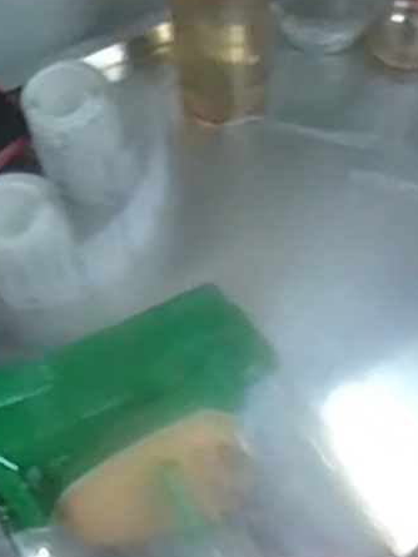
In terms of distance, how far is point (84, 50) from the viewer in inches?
29.56

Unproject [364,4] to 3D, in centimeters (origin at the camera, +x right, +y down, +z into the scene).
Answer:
(12.5, -21.7, 73.1)

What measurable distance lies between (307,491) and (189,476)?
0.343ft

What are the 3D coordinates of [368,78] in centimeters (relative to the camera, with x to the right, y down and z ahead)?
(13.7, -17.0, 77.7)

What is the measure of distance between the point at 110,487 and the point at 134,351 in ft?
0.413

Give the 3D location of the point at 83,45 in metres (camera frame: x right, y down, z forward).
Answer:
(-0.104, -0.190, 0.750)

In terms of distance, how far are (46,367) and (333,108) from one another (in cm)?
36.0

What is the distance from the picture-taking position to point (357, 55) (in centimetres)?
76.5

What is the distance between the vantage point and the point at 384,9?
29.03 inches

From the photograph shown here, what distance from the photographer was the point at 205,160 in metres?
0.756

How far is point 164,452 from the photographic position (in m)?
0.503

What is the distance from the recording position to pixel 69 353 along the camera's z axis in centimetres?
61.8

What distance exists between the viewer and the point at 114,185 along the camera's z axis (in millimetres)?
668

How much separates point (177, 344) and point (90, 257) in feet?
0.284

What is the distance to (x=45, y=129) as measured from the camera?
0.670 meters

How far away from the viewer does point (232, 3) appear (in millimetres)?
666
